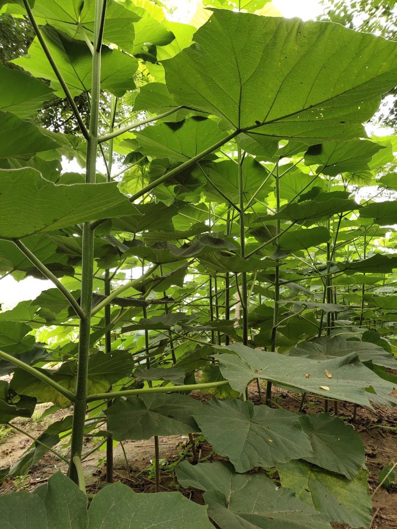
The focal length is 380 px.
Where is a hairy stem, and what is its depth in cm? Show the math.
Pixel: (155, 391)
Endpoints: (87, 397), (228, 382)
Size in the image = √((228 − 87)² + (397 − 382)²) = 142 px
Actual size ≈ 29.4 cm
Depth = focal length × actual size ÷ size in the image = 380 × 29.4 ÷ 142 = 78.7 cm
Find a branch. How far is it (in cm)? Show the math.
Pixel: (173, 172)
Endpoints: (91, 223), (238, 131)
Size in the image = √((238 − 91)² + (223 − 131)²) = 173 px
Actual size ≈ 35.6 cm
Depth = focal length × actual size ÷ size in the image = 380 × 35.6 ÷ 173 = 78.2 cm
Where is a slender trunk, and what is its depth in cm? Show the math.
Pixel: (107, 309)
Endpoints: (109, 481), (112, 94)
Size in the image = √((112 − 109)² + (481 − 94)²) = 387 px
Actual size ≈ 122.9 cm
Depth = focal length × actual size ÷ size in the image = 380 × 122.9 ÷ 387 = 120.7 cm
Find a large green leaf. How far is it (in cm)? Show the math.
Pixel: (78, 64)
Endpoints: (14, 59), (132, 76)
Size in the image = √((132 − 14)² + (76 − 59)²) = 119 px
Actual size ≈ 31.8 cm
Depth = focal length × actual size ÷ size in the image = 380 × 31.8 ÷ 119 = 101.5 cm
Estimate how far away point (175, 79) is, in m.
0.767
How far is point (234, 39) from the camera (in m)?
0.682
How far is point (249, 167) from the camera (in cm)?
135.8
